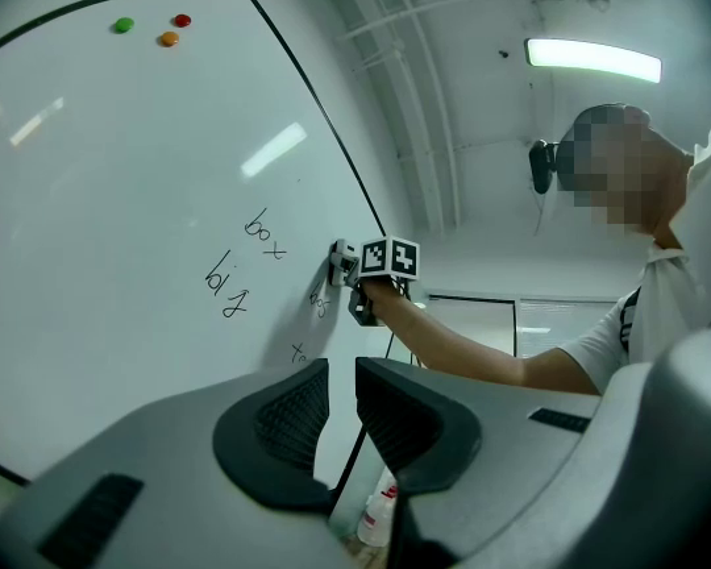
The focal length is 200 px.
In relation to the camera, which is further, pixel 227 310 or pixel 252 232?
pixel 252 232

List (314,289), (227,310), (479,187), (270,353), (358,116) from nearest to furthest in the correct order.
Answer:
(227,310)
(270,353)
(314,289)
(358,116)
(479,187)

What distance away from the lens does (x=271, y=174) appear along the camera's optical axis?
11.99 inches

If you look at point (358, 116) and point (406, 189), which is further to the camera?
point (406, 189)

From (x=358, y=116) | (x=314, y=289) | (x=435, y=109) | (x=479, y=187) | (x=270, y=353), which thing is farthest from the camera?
(x=479, y=187)

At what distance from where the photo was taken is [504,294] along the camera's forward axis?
1839 mm

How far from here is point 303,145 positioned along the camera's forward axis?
358mm

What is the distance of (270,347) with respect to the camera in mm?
332

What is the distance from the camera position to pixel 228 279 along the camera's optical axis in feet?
0.86

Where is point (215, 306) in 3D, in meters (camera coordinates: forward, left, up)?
(0.246, 0.198, -0.034)

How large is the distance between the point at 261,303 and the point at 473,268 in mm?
2486

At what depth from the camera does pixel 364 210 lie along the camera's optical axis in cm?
58.9

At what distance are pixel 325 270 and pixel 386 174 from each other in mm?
1695

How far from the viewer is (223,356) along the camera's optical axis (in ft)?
0.84

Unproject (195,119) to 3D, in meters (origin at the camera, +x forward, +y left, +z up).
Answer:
(0.175, 0.225, 0.232)

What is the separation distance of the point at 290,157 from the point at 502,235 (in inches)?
111.19

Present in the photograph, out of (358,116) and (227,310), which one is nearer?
(227,310)

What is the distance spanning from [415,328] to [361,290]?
0.12m

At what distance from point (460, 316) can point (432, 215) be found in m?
1.30

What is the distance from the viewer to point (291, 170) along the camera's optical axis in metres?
0.34

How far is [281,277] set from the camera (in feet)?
1.13

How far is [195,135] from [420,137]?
2041 mm

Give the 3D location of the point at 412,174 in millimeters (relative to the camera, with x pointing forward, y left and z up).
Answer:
(2178, -716, 1327)
